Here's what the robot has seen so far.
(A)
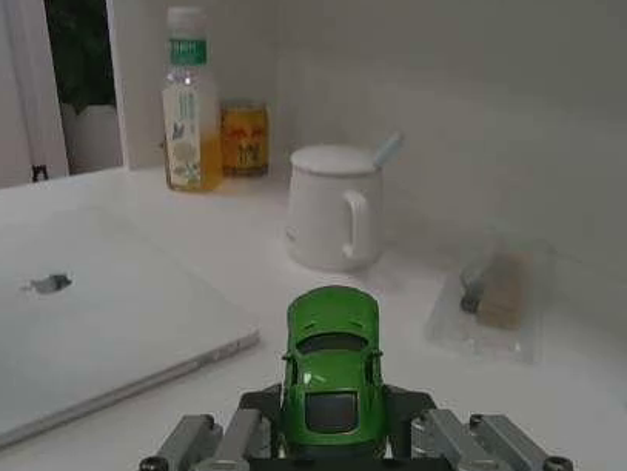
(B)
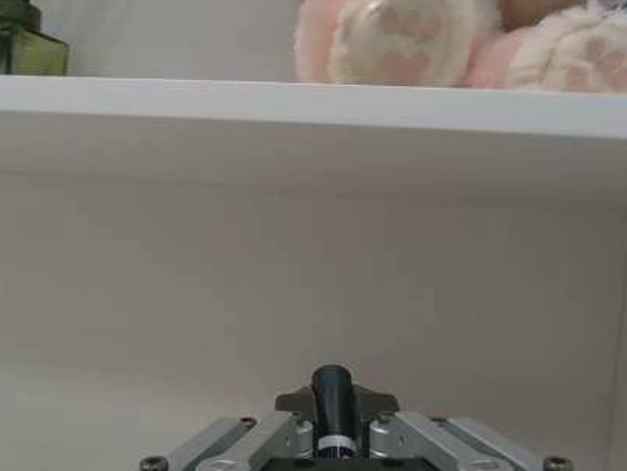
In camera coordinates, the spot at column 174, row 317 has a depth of 473 millimetres.
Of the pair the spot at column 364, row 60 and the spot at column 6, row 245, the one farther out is the spot at column 6, row 245.
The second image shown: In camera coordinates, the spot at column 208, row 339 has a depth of 467 millimetres.
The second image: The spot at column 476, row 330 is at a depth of 432 millimetres.
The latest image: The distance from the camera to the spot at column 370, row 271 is 448 millimetres.
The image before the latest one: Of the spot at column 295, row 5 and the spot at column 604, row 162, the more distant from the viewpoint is the spot at column 295, row 5.
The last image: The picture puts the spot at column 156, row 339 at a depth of 475 millimetres.
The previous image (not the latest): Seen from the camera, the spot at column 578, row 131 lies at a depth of 529 millimetres.
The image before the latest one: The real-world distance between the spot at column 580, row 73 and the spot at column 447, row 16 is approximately 148 millimetres.
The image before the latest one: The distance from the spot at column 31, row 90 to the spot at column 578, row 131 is 1892 millimetres.
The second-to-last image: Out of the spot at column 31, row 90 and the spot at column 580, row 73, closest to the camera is the spot at column 580, row 73.
